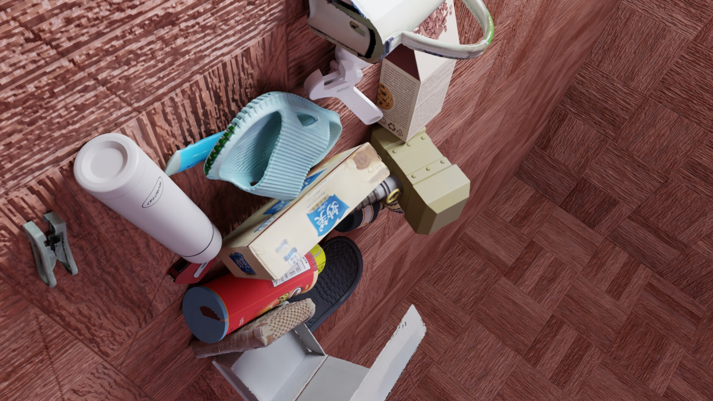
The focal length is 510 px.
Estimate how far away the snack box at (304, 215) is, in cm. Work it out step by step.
Edges: (233, 274), (377, 152)
True size ≈ 24.6 cm
Size in pixels = √((377 − 233)² + (274 − 152)²) = 189 px
Depth = focal length × true size ÷ size in pixels = 510 × 24.6 ÷ 189 = 66.4 cm
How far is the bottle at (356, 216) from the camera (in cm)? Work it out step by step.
Edges: (335, 226), (383, 208)
True size ≈ 10.0 cm
Size in pixels = √((383 − 335)² + (226 − 208)²) = 51 px
Depth = focal length × true size ÷ size in pixels = 510 × 10.0 ÷ 51 = 100.0 cm
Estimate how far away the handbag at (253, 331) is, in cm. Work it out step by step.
Edges: (196, 357), (315, 307)
True size ≈ 20.6 cm
Size in pixels = √((315 − 196)² + (357 − 307)²) = 129 px
Depth = focal length × true size ÷ size in pixels = 510 × 20.6 ÷ 129 = 81.4 cm
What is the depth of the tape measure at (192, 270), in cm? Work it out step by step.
Edges: (169, 269), (210, 269)
True size ≈ 5.3 cm
Size in pixels = 210 − 169 = 41 px
Depth = focal length × true size ÷ size in pixels = 510 × 5.3 ÷ 41 = 65.9 cm
